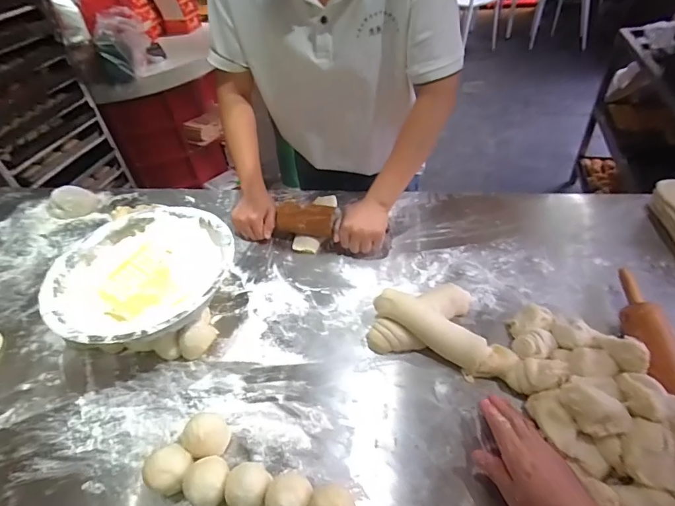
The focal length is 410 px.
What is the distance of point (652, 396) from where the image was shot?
46.2 centimetres

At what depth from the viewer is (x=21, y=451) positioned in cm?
56.4

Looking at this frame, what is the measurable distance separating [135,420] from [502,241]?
0.695m

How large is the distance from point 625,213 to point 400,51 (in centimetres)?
53.4

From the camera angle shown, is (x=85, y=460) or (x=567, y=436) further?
(x=85, y=460)

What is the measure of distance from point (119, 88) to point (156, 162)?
1.205ft

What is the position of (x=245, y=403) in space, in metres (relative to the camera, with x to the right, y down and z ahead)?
(-0.133, 0.217, 0.587)

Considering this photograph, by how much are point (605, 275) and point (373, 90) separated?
525 millimetres

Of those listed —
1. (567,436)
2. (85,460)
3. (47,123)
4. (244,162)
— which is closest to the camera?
(567,436)

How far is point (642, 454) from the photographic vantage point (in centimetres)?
44.0

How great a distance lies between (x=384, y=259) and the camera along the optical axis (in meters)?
0.777

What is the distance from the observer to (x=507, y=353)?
57.0 centimetres

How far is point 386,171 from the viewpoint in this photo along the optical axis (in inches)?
30.54

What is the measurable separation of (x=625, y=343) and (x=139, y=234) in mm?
765

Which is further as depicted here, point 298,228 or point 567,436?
point 298,228

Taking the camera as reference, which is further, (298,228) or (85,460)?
(298,228)

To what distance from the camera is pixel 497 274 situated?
2.379 feet

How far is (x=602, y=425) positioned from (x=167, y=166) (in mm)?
2007

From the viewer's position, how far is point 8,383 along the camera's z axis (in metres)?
0.653

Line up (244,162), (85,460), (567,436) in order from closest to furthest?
(567,436) → (85,460) → (244,162)

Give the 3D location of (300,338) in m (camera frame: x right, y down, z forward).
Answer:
(-0.061, 0.139, 0.661)

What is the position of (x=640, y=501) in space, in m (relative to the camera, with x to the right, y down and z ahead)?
(0.320, 0.262, 0.429)

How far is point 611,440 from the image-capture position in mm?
466
